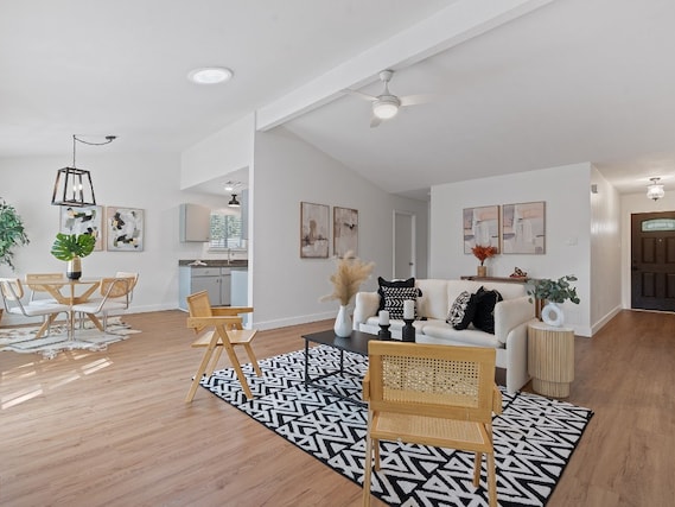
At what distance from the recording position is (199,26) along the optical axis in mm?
2679

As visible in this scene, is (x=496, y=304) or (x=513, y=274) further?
(x=513, y=274)

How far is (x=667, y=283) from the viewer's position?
7374mm

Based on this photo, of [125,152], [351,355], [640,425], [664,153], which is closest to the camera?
[640,425]

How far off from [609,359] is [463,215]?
3080 mm

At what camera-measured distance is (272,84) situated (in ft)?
13.5

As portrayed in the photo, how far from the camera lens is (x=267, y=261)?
5.33 m

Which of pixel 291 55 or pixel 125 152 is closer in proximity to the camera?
pixel 291 55

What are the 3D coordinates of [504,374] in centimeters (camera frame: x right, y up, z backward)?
(142, -103, -319)

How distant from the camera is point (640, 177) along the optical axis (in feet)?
20.0

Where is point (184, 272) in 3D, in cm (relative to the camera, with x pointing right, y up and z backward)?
(-288, -36, -696)

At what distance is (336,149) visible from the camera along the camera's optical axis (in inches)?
236

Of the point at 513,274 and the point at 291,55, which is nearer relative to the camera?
the point at 291,55

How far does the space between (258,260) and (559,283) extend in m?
3.64

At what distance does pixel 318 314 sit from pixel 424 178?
2.98m

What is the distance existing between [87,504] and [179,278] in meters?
5.85

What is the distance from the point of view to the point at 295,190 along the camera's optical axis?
18.8ft

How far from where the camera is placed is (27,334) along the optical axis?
4804mm

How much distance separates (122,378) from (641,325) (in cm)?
723

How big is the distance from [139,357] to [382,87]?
3919 mm

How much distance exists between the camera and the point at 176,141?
19.7 feet

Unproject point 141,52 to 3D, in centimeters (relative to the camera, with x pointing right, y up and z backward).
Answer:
(-153, 157, -289)

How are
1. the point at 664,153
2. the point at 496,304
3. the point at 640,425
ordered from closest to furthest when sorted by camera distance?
the point at 640,425, the point at 496,304, the point at 664,153
